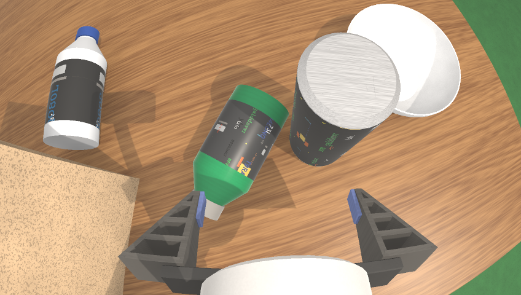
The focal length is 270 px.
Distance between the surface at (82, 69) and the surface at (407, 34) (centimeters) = 35
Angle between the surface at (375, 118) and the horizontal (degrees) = 45
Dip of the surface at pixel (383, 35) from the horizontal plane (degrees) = 44
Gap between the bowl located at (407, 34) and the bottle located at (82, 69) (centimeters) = 25
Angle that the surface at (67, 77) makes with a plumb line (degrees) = 68
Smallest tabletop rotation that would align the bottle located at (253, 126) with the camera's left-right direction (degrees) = 62
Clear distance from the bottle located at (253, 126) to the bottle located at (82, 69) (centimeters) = 11
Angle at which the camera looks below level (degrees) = 78
